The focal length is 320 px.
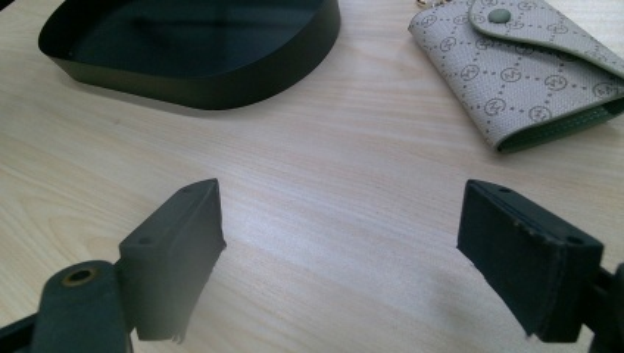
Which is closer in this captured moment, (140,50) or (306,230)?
(306,230)

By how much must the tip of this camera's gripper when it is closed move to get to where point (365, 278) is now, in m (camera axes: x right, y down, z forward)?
(0.015, 0.038, 0.027)

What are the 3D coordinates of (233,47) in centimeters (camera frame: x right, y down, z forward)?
(-6.2, -10.2, 25.2)

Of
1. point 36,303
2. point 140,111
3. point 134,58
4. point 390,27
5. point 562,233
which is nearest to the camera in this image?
point 562,233

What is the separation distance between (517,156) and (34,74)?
1.385 ft

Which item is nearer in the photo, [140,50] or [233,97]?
[233,97]

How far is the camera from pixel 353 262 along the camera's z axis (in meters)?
0.144

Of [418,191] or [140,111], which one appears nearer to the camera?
[418,191]

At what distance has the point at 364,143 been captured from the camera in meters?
0.176

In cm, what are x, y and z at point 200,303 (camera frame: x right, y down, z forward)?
(-5.2, 6.0, 15.1)

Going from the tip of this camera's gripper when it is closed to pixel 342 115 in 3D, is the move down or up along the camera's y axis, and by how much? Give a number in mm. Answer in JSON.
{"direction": "up", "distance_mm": 43}

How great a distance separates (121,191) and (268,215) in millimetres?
105

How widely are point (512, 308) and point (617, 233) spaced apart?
85 mm

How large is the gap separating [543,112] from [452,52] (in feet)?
0.184

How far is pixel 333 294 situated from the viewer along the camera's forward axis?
0.139m

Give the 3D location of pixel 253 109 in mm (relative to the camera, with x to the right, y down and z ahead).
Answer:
(-38, -44, 212)

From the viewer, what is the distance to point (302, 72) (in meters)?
0.212

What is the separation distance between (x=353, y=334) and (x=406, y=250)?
4.2cm

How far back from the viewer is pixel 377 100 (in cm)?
18.9

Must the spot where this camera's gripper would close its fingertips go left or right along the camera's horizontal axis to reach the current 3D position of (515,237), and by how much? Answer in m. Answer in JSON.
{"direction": "right", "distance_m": 0.039}

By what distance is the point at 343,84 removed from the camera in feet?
0.666

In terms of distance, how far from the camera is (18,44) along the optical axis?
0.367 metres

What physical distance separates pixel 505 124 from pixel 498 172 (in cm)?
2.3

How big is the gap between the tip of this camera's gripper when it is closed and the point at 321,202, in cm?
5.2

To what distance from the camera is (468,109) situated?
159 mm

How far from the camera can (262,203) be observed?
0.172 metres

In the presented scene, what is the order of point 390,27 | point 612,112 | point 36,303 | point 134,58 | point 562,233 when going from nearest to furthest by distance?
1. point 562,233
2. point 612,112
3. point 36,303
4. point 390,27
5. point 134,58
